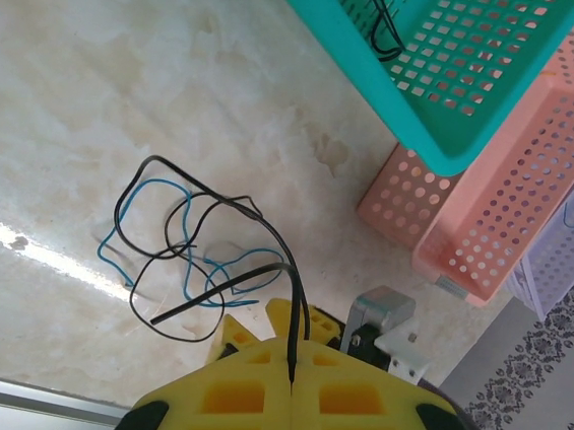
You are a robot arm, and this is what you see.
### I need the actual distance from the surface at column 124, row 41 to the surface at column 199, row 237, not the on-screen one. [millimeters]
It comes to 143 mm.

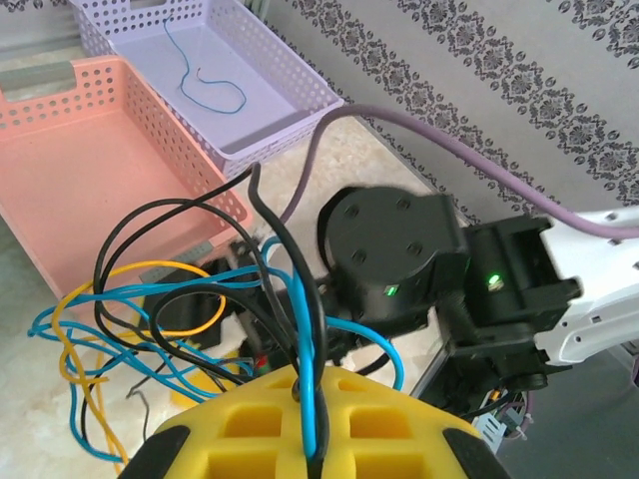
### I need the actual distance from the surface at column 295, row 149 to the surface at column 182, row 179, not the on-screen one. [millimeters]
It comes to 204 mm.

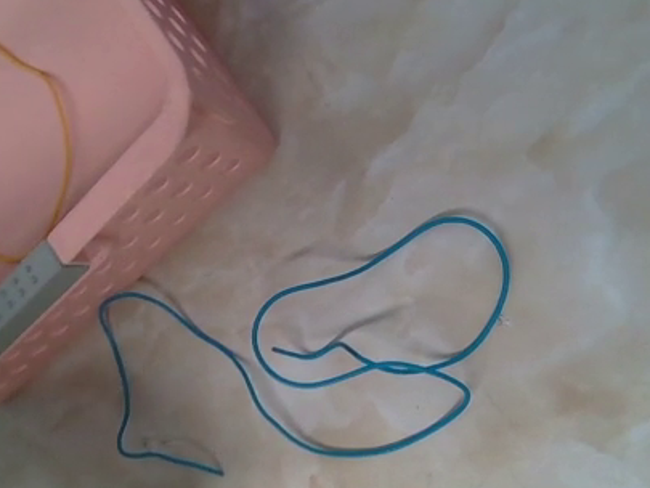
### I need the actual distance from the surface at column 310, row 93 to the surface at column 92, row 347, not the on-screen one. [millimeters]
It comes to 145 mm.

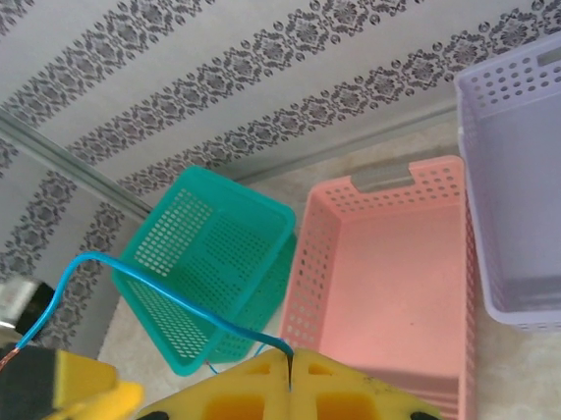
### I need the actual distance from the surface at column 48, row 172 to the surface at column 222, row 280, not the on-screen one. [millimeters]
It comes to 492 mm.

